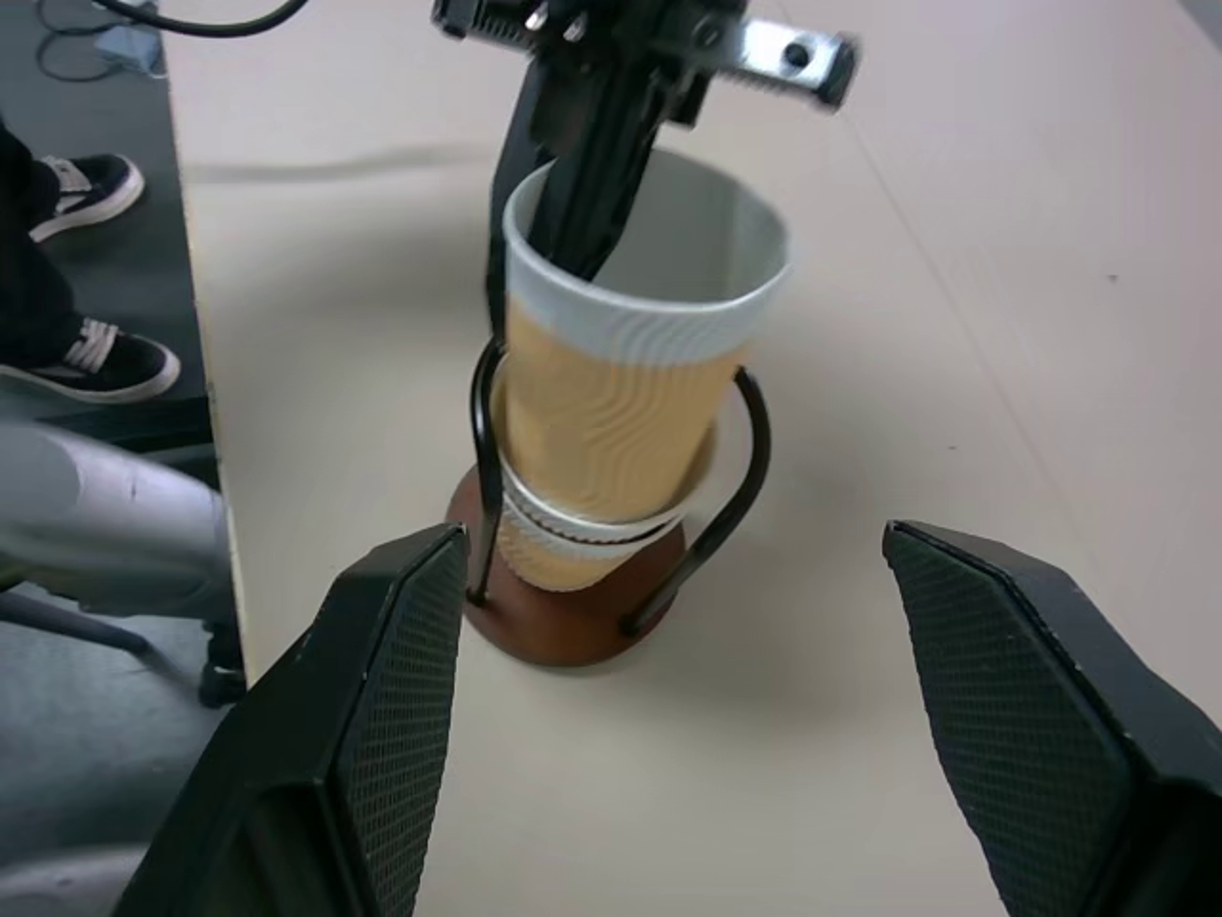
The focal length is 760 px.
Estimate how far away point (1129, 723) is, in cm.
6.1
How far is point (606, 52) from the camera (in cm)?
16.2
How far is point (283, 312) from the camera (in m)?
0.35
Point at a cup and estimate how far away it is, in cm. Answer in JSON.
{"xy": [621, 362], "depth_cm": 16.6}
